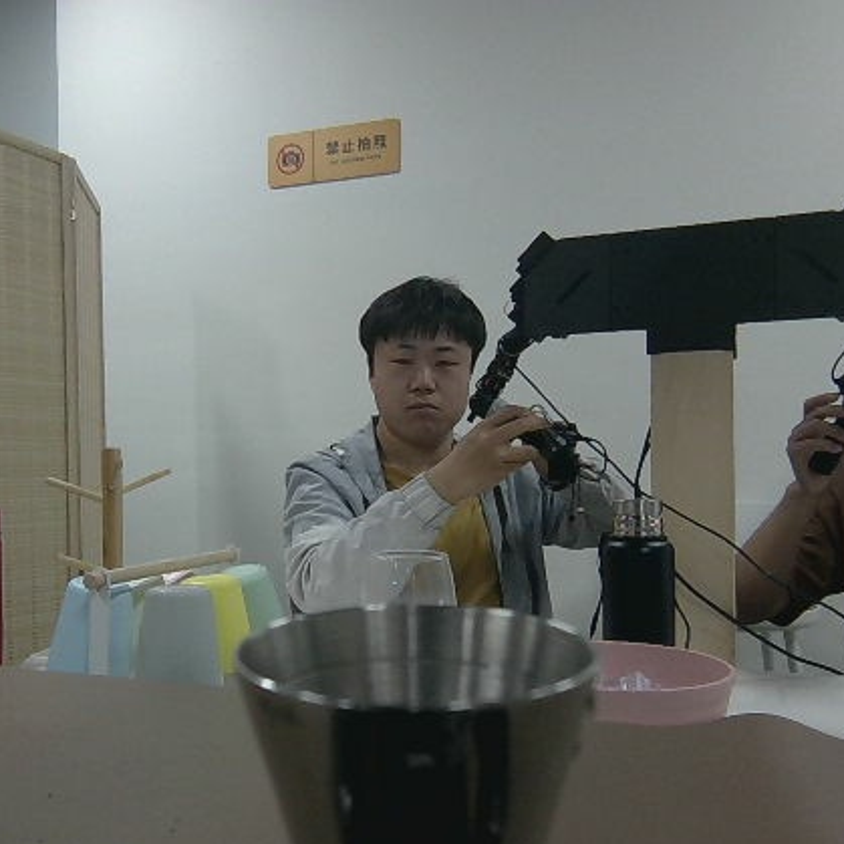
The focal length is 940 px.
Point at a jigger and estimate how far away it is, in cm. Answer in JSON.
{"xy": [415, 730], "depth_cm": 19.5}
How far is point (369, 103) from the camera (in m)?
2.635
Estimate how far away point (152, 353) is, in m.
2.877
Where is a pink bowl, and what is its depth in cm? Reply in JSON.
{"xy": [667, 695], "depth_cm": 68.0}
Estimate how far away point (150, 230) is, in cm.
287.8
